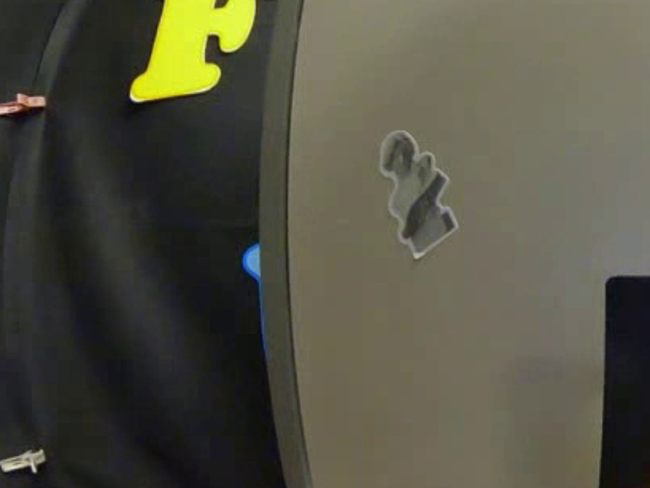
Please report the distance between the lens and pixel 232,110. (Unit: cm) 84.1
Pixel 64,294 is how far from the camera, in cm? 84.8
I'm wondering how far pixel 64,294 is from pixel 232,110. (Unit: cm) 47.3
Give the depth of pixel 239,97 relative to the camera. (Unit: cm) 84.0
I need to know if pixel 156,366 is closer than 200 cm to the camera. yes
